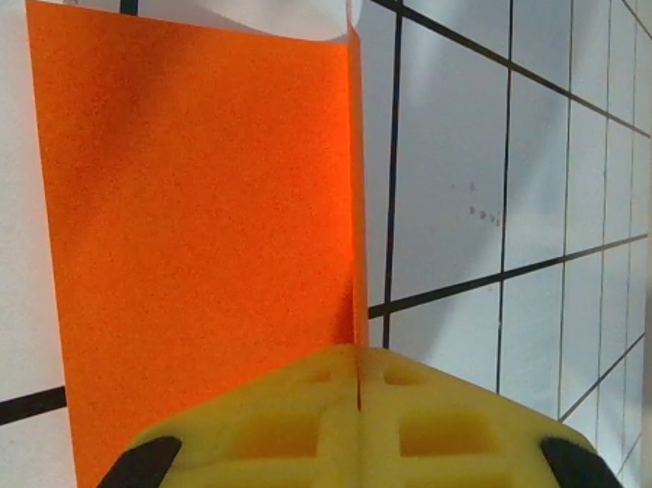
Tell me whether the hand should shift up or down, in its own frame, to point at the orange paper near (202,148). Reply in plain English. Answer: You'd move up.
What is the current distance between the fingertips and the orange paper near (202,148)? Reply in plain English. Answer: About 2.2 inches.
